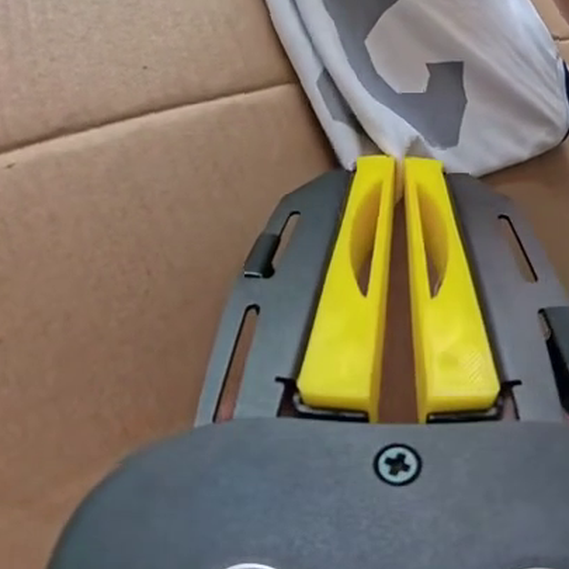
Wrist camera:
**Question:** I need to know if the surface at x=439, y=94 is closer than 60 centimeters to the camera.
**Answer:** yes

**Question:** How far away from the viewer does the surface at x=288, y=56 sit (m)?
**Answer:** around 0.248 meters

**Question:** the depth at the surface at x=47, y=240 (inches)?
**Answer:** around 7.1 inches

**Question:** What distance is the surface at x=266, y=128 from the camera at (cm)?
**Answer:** around 23.6 centimeters

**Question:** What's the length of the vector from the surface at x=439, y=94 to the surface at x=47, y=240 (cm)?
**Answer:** around 31.6 centimeters

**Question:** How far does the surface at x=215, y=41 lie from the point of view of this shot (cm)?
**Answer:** around 22.5 centimeters

